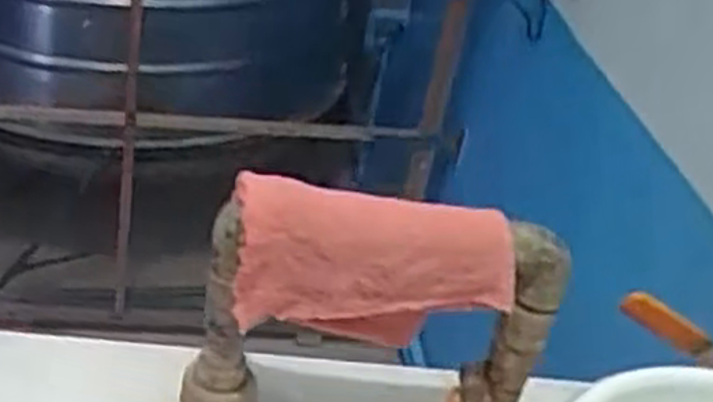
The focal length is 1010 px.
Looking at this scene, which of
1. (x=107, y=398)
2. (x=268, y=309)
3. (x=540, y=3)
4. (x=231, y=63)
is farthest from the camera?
(x=231, y=63)

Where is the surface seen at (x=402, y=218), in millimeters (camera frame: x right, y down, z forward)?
(24, 9, 557)

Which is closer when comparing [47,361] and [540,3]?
[47,361]

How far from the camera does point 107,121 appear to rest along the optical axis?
5.917 ft

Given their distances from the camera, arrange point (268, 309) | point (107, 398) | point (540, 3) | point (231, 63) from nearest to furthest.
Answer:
point (268, 309) < point (107, 398) < point (540, 3) < point (231, 63)

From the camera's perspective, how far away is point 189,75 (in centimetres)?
192.4

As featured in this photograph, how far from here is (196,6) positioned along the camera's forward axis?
6.021 ft

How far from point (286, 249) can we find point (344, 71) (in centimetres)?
171.0

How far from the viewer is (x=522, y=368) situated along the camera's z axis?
1.985 ft

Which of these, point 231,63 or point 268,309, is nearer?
point 268,309

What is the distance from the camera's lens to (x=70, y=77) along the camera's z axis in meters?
1.790

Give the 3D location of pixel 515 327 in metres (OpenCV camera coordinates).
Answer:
(0.089, 0.072, 0.594)

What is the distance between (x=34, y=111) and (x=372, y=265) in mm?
1409

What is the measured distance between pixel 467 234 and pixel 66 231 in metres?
1.612

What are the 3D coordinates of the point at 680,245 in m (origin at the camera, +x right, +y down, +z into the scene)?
(0.597, 0.083, 1.989)

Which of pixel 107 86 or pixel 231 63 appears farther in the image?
pixel 231 63

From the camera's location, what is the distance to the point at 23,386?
0.626 metres

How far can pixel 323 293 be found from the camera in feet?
1.817

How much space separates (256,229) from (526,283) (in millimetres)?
154

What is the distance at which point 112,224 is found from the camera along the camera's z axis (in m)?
2.008

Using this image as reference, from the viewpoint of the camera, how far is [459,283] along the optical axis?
560 millimetres

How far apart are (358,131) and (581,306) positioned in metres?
0.605
